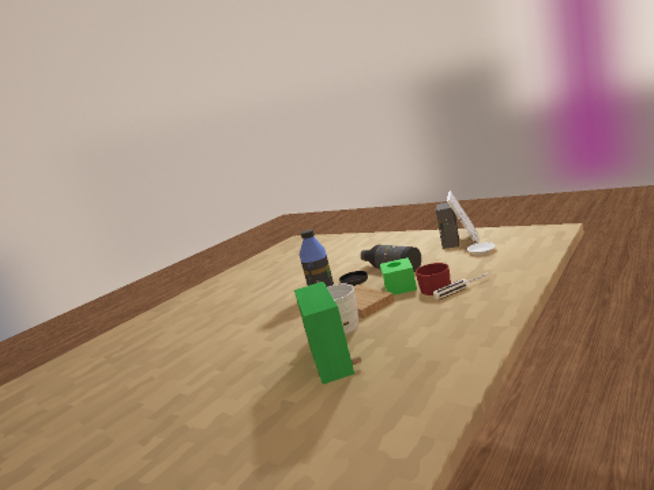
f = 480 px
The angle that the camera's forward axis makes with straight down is 75°.
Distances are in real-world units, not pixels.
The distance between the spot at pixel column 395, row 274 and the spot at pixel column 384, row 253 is 14.6 cm.
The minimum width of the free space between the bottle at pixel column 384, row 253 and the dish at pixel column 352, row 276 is 2.7 cm.
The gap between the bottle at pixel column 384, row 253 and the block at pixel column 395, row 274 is 2.2 cm.
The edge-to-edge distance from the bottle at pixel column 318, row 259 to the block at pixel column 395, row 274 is 11.6 cm.
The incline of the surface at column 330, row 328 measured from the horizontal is 90°.
